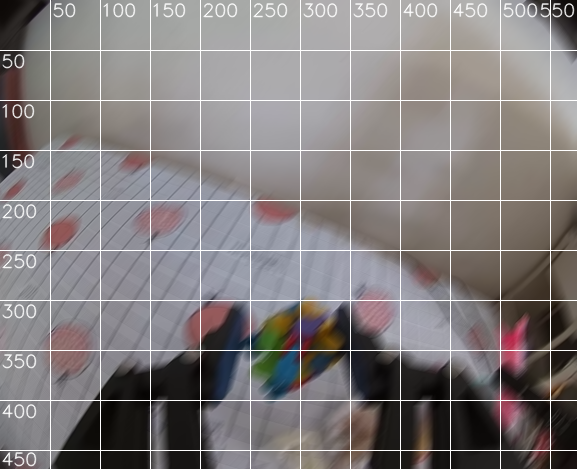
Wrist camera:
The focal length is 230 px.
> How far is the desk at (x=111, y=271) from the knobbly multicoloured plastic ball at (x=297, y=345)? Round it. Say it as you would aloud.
Twenty-six centimetres
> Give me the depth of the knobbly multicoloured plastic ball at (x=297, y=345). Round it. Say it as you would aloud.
Nine centimetres
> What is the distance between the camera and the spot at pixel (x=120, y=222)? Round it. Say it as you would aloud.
Twenty-seven centimetres
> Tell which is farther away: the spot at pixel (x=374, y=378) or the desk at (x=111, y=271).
The desk at (x=111, y=271)
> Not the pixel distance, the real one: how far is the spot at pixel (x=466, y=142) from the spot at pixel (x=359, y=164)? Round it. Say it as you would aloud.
Twenty centimetres
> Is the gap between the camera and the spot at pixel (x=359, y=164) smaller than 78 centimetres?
Yes
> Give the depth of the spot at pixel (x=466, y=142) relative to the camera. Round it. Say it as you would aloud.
Twenty-eight centimetres
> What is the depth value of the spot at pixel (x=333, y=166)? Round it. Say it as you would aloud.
Thirty-nine centimetres
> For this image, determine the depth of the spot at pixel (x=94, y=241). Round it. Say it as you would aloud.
Twenty-four centimetres
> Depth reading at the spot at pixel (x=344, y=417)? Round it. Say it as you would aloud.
Sixteen centimetres
